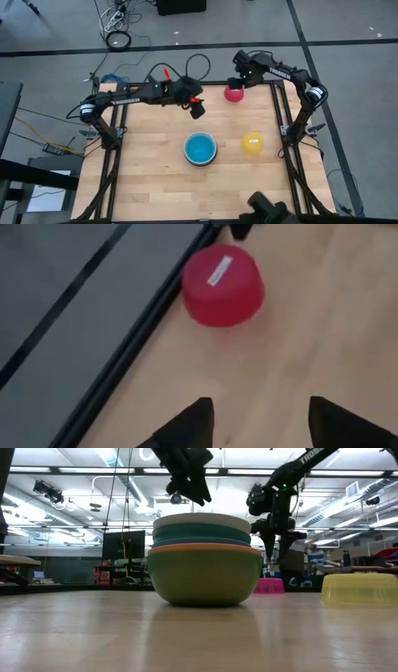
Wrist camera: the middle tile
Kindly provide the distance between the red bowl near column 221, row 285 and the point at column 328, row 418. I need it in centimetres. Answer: approximately 32.4 cm
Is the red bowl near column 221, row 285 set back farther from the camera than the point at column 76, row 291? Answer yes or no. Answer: no
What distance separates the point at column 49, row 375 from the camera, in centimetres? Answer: approximately 136.1 cm
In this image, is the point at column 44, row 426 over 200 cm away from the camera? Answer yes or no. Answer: no
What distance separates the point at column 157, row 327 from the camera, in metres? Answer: approximately 0.436 m
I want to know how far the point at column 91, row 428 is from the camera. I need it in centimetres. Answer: approximately 37.7 cm
